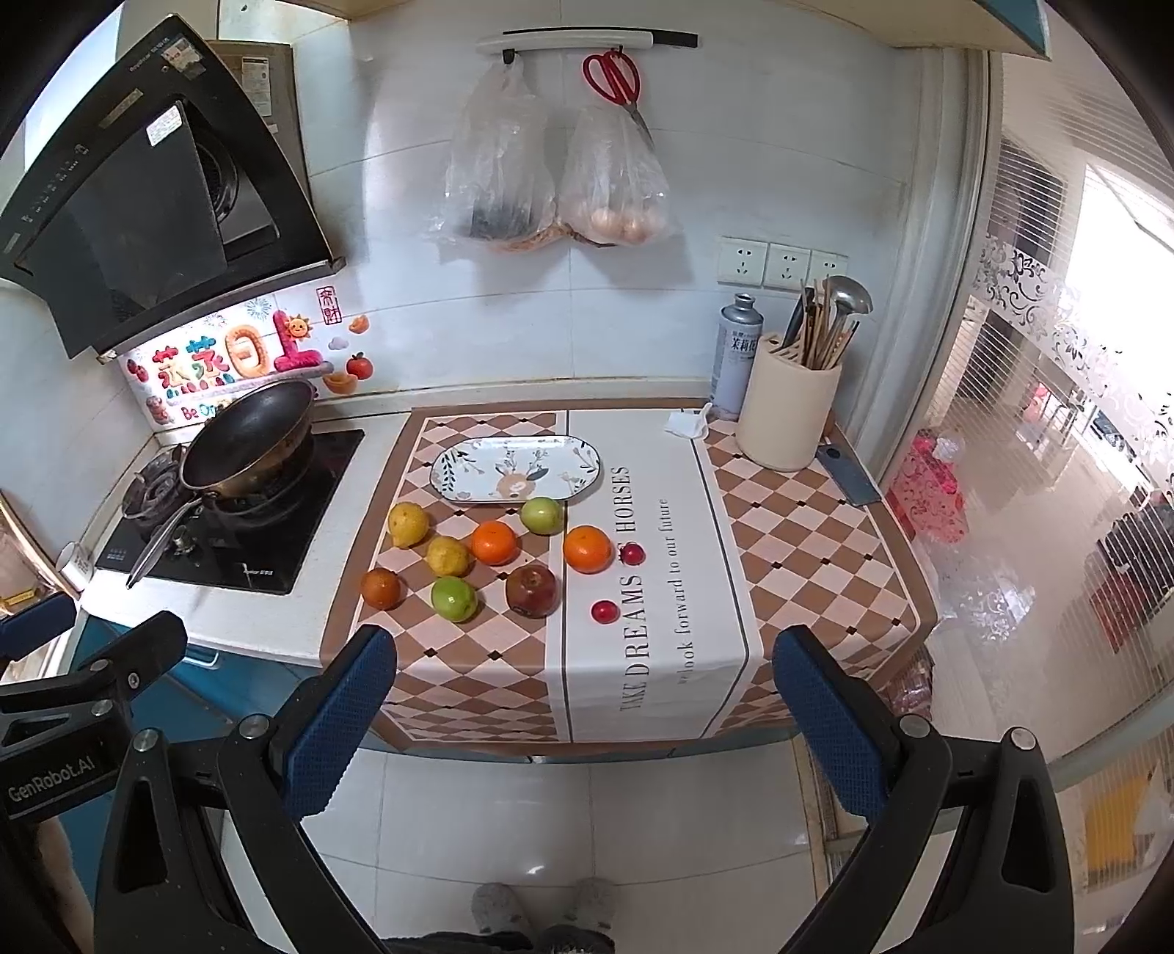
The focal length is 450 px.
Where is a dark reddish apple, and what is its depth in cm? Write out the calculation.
Position in the image: (532, 588)
Endpoints: (532, 563), (532, 618)
Span in pixels = 618 - 563 = 55 px
Physical span: about 6.8 cm
Distance from the camera = focal length * physical span / span in pixels = 450 * 6.8 / 55 = 55.6 cm
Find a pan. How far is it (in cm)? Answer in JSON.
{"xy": [258, 432], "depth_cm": 73.2}
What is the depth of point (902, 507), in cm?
80.9
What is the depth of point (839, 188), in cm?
56.6
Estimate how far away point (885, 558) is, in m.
0.593
